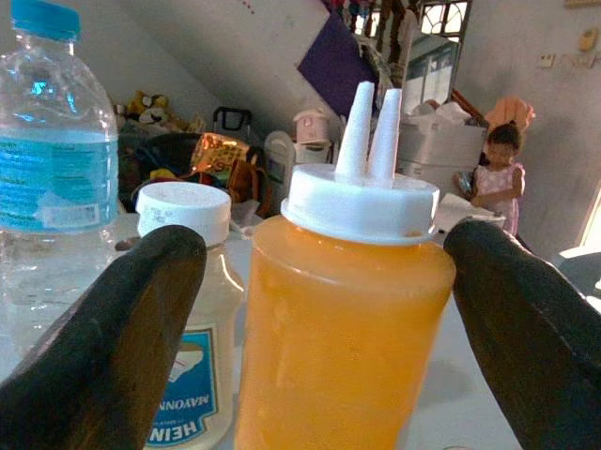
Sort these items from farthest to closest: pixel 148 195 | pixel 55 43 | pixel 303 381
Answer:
pixel 55 43
pixel 148 195
pixel 303 381

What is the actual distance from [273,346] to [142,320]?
3.7cm

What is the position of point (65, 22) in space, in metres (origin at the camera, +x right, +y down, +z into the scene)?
(-0.129, -0.110, 0.209)

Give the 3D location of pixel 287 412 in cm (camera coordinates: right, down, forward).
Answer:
(-0.3, 4.9, 9.8)

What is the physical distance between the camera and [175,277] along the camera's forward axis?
0.082 m

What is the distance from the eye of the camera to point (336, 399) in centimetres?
9.2

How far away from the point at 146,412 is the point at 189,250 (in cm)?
3.4

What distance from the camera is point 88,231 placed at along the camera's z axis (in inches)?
8.89

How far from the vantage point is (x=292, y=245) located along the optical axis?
0.287ft

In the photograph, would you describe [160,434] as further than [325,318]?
Yes

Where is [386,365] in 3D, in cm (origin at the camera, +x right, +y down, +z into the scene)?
(2.0, 3.3, 8.6)

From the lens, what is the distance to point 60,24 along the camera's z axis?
20.8 cm

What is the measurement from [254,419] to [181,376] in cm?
8.4

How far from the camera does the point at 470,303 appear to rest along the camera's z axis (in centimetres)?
8.8

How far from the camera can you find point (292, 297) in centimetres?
8.3

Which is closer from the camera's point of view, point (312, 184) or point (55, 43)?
point (312, 184)

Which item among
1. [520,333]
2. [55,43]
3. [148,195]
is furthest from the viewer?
[55,43]

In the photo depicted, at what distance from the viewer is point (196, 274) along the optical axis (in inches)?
3.78

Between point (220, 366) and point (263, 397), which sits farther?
point (220, 366)

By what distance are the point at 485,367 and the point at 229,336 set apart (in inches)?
5.21

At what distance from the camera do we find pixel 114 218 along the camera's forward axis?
0.247 meters

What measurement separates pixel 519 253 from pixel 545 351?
23 mm

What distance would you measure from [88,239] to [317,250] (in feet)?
0.643
